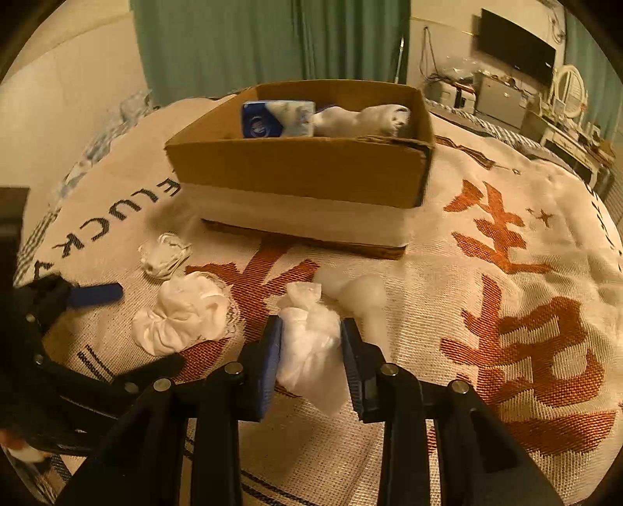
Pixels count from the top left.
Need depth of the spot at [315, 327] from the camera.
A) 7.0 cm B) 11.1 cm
B)
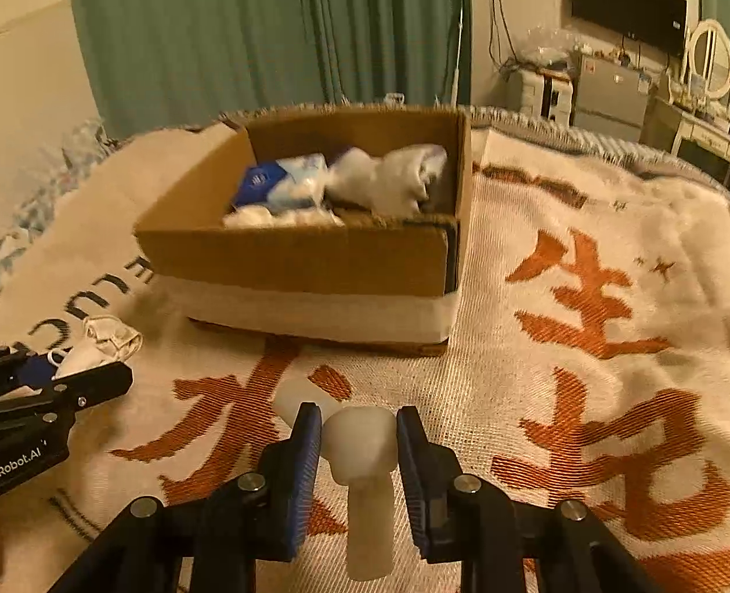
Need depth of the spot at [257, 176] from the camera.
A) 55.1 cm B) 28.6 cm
B)
